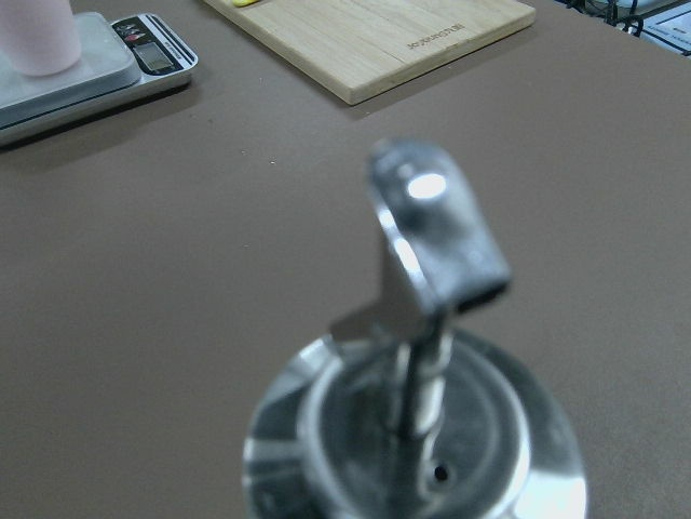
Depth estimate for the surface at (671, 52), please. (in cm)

47.2 cm

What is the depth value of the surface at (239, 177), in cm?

37.8 cm

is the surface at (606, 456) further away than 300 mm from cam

no

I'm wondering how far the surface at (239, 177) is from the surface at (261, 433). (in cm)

25.0 cm

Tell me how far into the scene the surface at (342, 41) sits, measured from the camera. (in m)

0.482 m

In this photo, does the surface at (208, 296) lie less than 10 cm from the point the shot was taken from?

no

